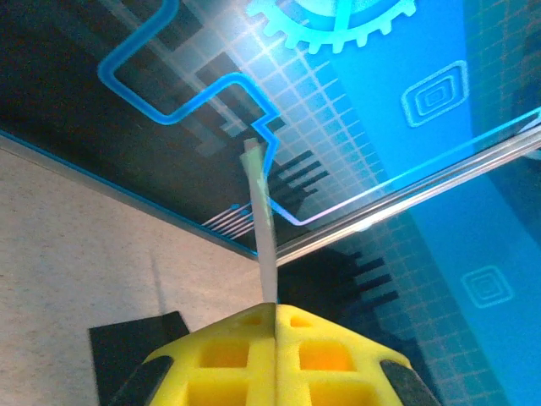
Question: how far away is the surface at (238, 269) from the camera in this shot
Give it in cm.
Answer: 79.6 centimeters

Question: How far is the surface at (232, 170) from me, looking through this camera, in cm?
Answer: 63.3 centimeters

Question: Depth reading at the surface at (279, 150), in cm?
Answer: 61.9 centimeters

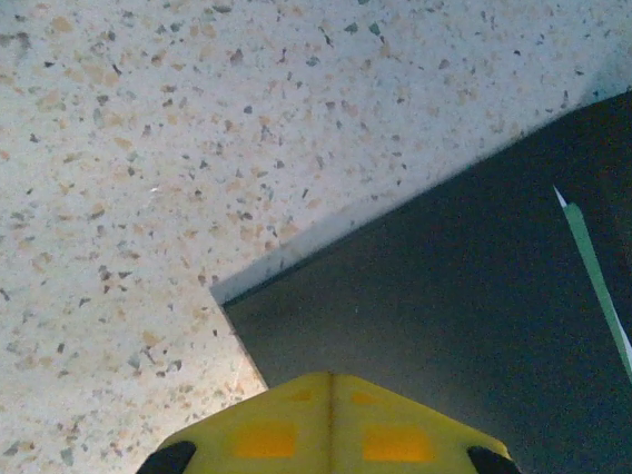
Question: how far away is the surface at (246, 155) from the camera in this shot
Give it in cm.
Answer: 11.1 centimeters

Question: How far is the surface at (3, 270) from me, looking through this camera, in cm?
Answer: 9.9 centimeters

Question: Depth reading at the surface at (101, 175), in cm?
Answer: 10.3 centimeters

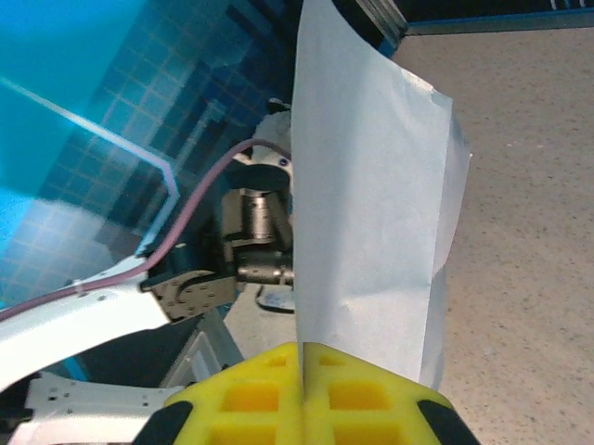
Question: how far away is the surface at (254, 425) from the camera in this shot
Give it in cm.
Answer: 5.8 centimeters

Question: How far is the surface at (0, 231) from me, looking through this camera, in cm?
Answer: 58.0 centimeters

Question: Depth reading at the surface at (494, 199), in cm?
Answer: 46.4 centimeters

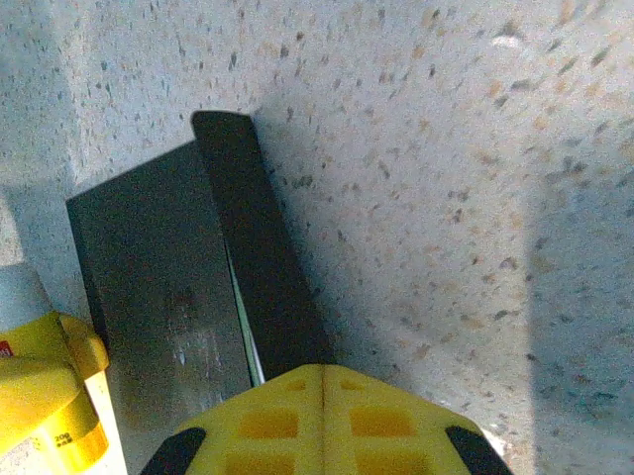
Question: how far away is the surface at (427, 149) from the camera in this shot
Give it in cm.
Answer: 9.7 centimeters

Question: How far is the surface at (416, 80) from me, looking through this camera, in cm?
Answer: 9.6 centimeters

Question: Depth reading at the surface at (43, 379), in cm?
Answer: 14.7 centimeters

